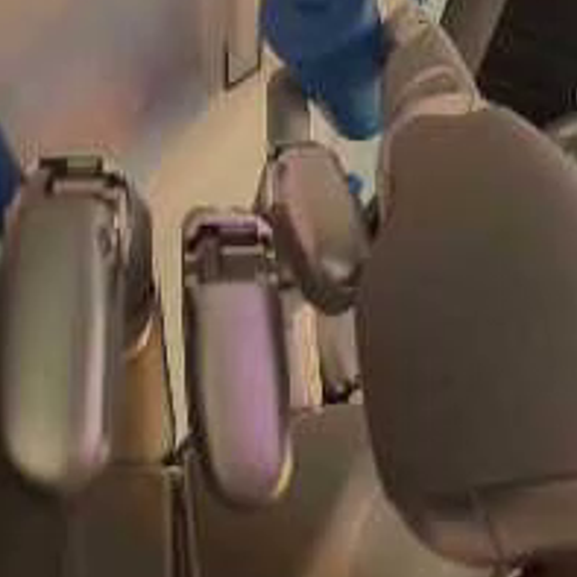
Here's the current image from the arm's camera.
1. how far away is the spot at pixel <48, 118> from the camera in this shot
10.1 cm
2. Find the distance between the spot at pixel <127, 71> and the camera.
11.3 cm
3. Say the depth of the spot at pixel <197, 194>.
17.8 cm
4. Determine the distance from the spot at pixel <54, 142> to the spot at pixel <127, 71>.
2.8 cm
